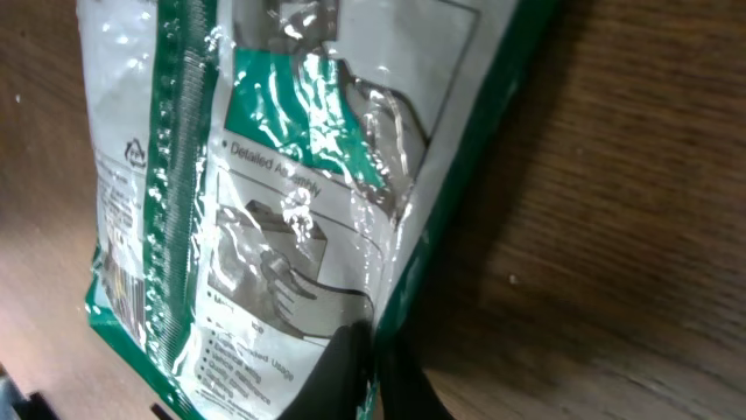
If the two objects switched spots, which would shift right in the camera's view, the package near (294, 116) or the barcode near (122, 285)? The barcode.
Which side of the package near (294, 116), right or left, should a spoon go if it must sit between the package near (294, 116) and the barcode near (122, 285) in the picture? Left.
